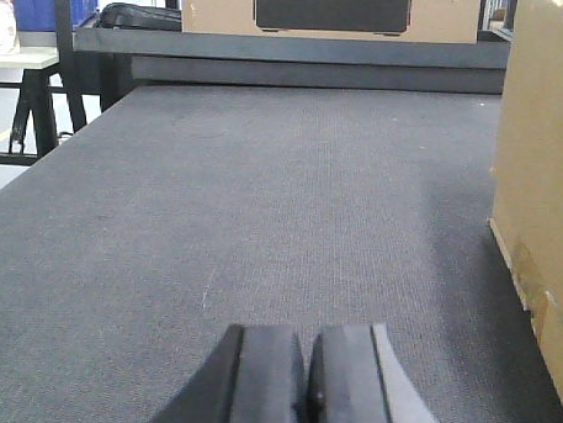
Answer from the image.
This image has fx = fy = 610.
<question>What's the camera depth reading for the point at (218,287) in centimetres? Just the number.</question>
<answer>43.3</answer>
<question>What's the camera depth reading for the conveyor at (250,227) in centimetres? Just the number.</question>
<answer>52.2</answer>
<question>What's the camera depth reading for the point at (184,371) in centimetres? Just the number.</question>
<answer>35.1</answer>
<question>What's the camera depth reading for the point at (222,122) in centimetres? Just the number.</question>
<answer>80.7</answer>
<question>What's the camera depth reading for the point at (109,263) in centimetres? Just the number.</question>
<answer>46.3</answer>
